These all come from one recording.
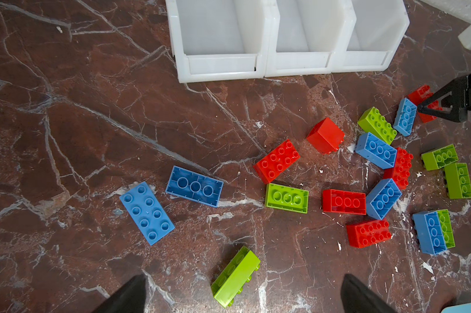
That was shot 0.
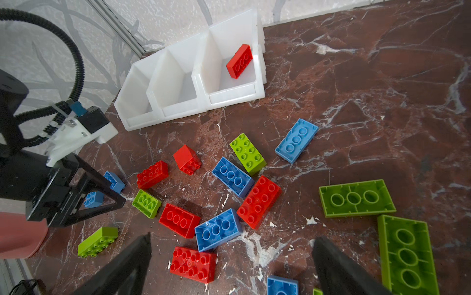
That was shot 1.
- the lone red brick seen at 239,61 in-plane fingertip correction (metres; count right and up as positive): (+0.027, +0.084)
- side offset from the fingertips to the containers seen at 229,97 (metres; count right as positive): +0.005
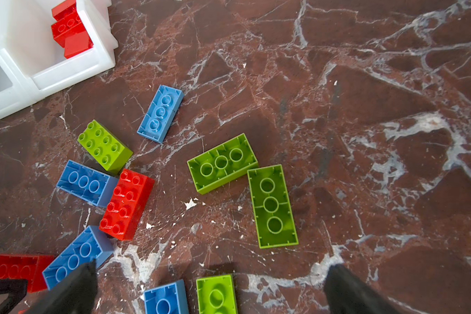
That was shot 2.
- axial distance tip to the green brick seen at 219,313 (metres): 0.052
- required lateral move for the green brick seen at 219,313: right
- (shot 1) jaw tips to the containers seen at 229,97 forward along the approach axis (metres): 0.258
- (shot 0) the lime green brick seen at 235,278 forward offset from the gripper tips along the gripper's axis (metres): 0.096
